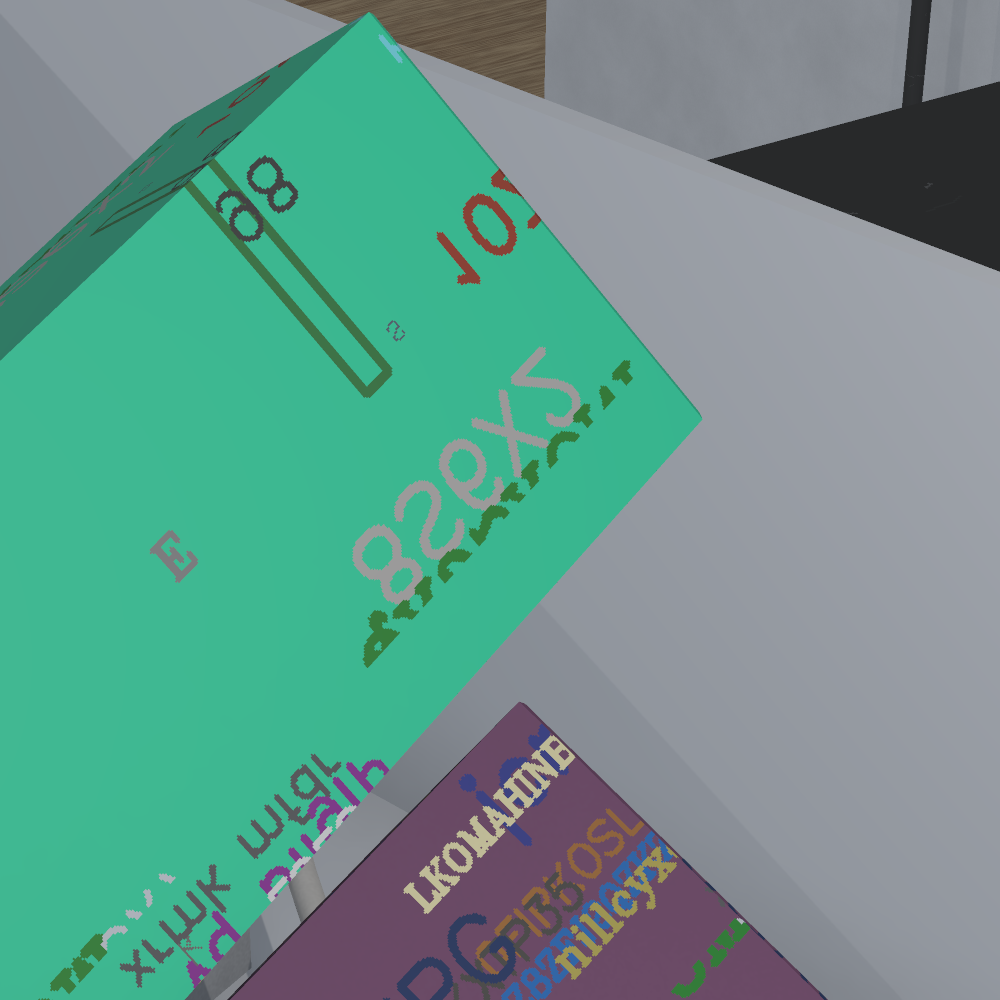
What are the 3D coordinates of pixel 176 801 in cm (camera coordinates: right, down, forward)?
(-4.1, 3.8, 39.8)

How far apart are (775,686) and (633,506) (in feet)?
0.132

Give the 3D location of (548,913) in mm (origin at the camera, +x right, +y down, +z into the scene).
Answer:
(6, 54, 412)

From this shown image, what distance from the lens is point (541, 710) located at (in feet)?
1.946

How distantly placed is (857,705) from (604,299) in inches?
4.95

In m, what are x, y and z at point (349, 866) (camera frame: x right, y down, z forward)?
(-0.030, 0.073, 0.620)

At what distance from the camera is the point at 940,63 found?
5.781ft

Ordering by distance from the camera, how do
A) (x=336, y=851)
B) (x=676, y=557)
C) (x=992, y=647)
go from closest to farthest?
1. (x=992, y=647)
2. (x=676, y=557)
3. (x=336, y=851)

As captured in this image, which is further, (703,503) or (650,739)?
(650,739)

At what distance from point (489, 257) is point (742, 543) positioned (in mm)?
123

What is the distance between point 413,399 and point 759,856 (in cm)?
17.8

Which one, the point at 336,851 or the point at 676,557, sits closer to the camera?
the point at 676,557

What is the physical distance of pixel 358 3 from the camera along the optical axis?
9.714ft

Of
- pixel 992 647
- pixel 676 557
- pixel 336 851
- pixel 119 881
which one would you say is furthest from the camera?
pixel 336 851

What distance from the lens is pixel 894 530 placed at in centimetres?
51.4

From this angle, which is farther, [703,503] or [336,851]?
[336,851]

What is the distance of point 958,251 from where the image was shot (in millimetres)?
841

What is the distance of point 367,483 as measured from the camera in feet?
1.368

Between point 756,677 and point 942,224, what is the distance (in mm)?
330

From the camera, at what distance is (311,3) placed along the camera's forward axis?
9.710 feet

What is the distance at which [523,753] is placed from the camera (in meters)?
0.420

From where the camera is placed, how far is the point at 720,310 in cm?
51.9

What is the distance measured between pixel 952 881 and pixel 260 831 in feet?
0.578
